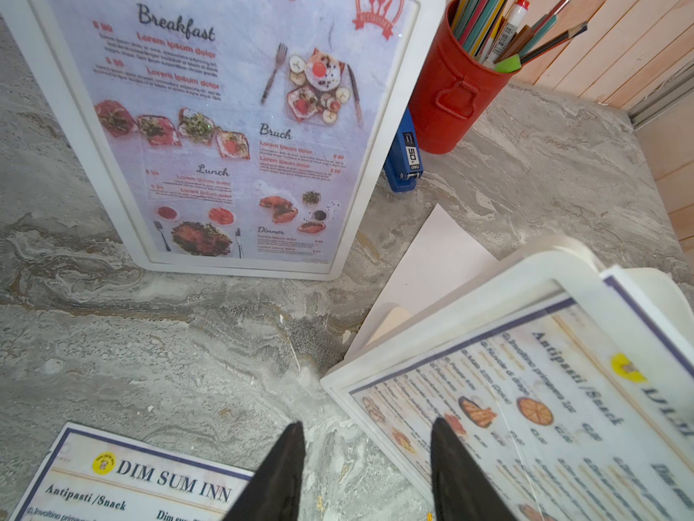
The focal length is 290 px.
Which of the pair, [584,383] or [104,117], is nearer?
[584,383]

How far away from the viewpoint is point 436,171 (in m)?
0.364

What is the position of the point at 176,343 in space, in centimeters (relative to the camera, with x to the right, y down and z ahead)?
(-13.4, 6.1, 23.9)

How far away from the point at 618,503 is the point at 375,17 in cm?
23.1

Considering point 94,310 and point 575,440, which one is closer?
point 575,440

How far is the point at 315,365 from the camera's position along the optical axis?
0.258 metres

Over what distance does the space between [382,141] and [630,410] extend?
16.0 centimetres

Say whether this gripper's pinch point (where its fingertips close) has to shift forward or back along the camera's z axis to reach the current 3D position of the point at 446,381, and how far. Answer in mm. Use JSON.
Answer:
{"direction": "forward", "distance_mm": 59}

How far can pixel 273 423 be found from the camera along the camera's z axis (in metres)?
0.237

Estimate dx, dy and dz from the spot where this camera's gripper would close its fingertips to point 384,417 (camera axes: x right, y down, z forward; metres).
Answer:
(0.022, 0.056, 0.117)

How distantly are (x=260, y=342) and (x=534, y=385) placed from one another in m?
0.204

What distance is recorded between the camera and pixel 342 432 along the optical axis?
9.73 inches

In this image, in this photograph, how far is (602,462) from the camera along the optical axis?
119 millimetres

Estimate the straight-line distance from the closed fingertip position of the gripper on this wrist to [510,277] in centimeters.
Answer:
7.2

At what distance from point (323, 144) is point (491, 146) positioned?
13.25 inches

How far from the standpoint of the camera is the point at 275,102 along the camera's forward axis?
15.0cm

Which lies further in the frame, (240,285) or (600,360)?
(240,285)

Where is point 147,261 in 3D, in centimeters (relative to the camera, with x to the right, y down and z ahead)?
(-15.4, 0.1, 23.9)

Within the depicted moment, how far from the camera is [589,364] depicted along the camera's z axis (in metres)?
0.102

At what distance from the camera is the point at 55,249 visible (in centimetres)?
24.0

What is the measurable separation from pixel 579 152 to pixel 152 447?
64.8cm

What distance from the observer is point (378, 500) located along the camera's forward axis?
9.34 inches

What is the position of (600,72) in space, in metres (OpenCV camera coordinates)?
(0.454, -0.315, 0.495)

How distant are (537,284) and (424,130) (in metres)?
0.289

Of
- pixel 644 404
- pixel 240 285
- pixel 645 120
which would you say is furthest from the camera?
pixel 645 120

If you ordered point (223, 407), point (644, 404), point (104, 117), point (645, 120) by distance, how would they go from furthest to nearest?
point (645, 120), point (223, 407), point (104, 117), point (644, 404)

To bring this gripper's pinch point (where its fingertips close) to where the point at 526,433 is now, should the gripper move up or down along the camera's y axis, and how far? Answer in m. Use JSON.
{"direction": "down", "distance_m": 0.028}
